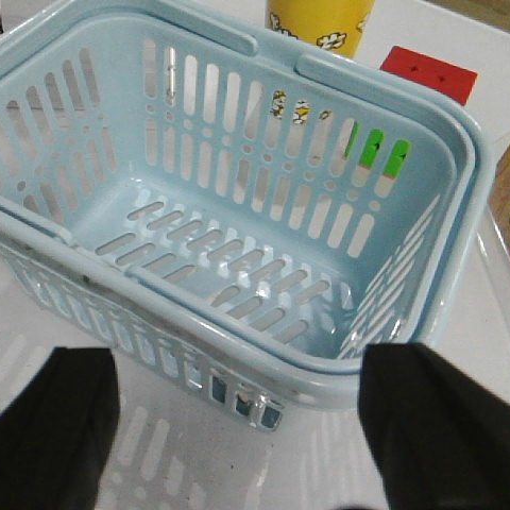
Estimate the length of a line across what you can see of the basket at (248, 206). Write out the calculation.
True span: about 25.5 cm
Edges: (121, 350), (242, 23)
Apparent span = sqrt((242 - 121)^2 + (350 - 23)^2) = 349 px
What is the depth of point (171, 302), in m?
0.238
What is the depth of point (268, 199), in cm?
45.8
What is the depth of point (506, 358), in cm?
43.9
